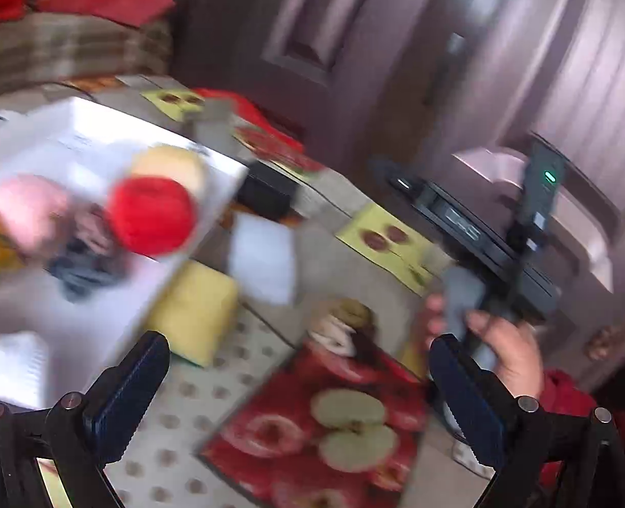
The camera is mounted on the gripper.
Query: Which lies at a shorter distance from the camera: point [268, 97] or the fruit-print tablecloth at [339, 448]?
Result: The fruit-print tablecloth at [339, 448] is nearer.
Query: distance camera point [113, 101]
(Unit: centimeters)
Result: I'd say 37.3 centimeters.
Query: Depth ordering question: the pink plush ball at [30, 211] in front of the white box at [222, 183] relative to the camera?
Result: Yes
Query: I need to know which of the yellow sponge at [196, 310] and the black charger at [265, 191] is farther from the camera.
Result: The black charger is further away.
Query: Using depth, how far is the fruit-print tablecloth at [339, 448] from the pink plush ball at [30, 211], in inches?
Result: It's about 10.1 inches.
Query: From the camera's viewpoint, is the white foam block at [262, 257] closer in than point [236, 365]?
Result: No
